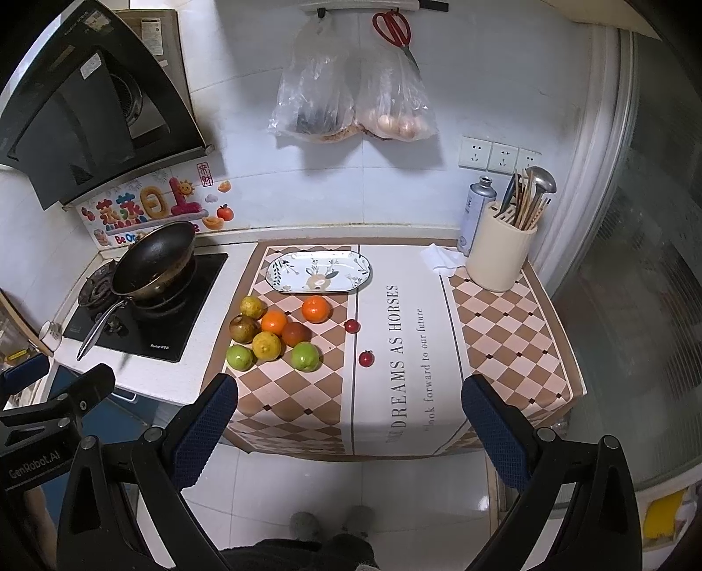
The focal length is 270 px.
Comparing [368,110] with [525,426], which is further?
[368,110]

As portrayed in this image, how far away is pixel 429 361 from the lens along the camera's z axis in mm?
544

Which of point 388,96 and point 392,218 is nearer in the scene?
point 388,96

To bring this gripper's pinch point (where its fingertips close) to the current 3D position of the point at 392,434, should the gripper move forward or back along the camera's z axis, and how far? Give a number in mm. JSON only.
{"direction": "forward", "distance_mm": 358}

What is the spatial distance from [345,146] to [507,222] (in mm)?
449

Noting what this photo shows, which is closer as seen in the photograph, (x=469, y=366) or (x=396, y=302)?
(x=469, y=366)

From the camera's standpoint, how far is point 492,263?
2.025 feet

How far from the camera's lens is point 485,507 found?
2.775 feet

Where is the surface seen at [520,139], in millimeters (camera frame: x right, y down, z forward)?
(478, -444, 549)

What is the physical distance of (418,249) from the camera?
0.796 metres

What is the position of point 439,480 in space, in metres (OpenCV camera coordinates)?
(0.409, 0.827, 0.977)

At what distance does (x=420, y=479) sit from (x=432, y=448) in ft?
2.012

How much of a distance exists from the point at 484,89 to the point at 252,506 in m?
1.715

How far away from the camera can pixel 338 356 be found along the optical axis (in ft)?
1.848

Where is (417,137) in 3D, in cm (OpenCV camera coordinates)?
(15.0, -35.8, 51.6)

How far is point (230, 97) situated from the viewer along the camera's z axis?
1.656 feet

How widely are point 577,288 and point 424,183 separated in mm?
590

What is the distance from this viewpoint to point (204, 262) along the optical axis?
79.9 centimetres

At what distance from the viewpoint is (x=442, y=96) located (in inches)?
19.81

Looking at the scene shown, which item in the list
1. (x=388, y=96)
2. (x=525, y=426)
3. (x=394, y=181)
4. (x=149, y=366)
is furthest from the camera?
(x=394, y=181)

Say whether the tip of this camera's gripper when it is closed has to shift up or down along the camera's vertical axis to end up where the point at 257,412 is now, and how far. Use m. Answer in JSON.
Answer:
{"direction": "down", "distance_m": 0.189}

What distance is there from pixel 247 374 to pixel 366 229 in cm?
54.1

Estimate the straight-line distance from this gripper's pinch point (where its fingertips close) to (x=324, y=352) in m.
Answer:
0.452

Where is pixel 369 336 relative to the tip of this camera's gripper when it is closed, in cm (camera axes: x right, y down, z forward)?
(4.2, 4.8, 46.5)

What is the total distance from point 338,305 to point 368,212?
31.3 centimetres

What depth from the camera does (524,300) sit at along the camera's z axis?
0.639 metres

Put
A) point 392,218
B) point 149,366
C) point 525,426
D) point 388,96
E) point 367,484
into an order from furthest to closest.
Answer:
point 367,484 → point 392,218 → point 149,366 → point 388,96 → point 525,426
